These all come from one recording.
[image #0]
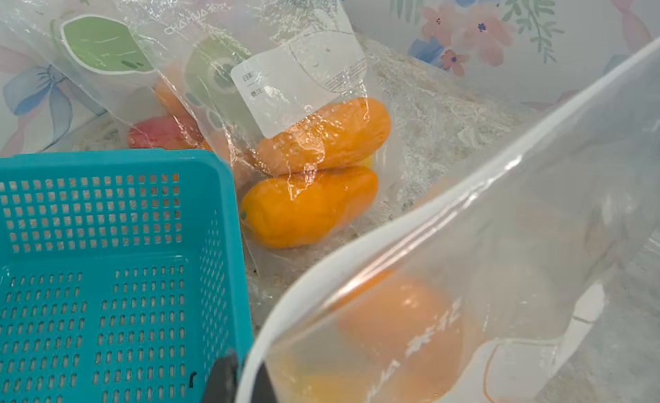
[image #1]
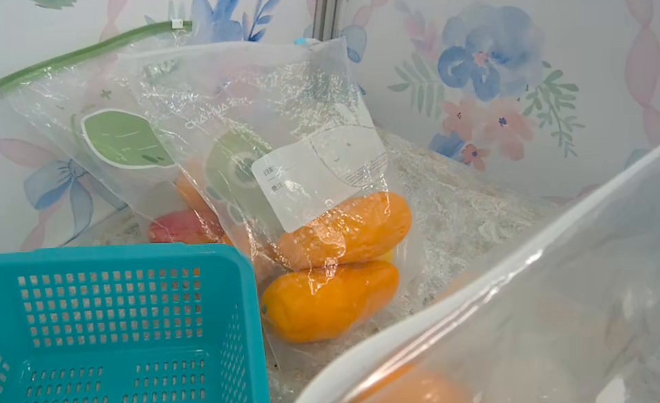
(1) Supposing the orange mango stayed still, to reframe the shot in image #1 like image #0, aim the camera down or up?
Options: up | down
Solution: down
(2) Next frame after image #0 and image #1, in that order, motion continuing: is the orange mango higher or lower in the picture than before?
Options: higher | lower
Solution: lower
